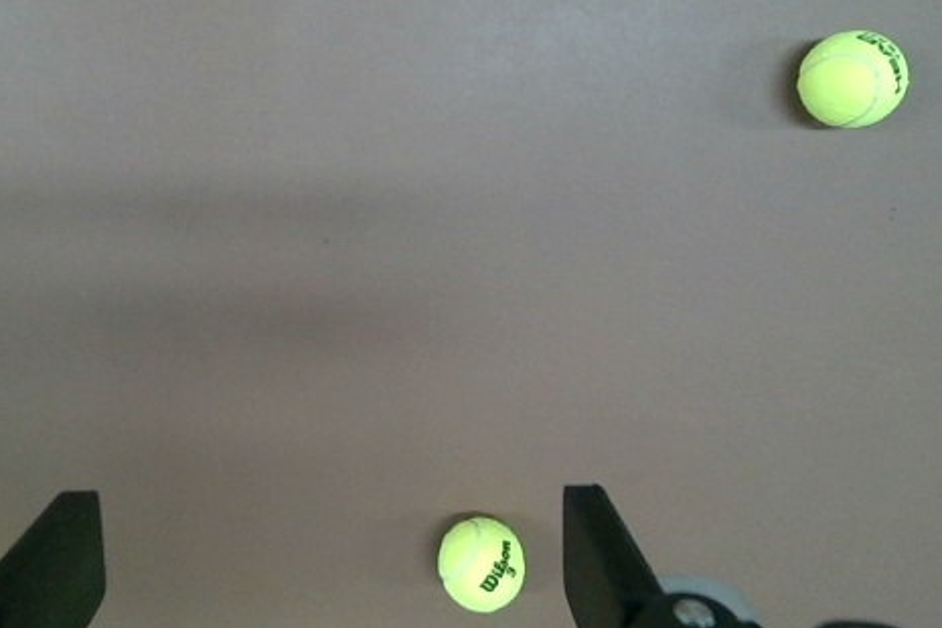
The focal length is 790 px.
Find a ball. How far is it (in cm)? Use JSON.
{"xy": [479, 564], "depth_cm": 59.2}
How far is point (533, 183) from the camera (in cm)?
60.2
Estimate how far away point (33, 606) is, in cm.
12.0
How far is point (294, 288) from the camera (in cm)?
62.9
